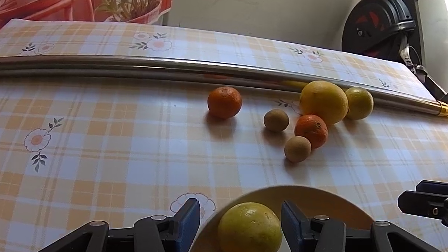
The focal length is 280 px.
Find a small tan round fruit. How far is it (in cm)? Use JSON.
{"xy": [296, 150], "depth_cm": 28.5}
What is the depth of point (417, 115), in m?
0.44
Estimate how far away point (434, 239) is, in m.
0.26
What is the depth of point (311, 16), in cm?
145.2
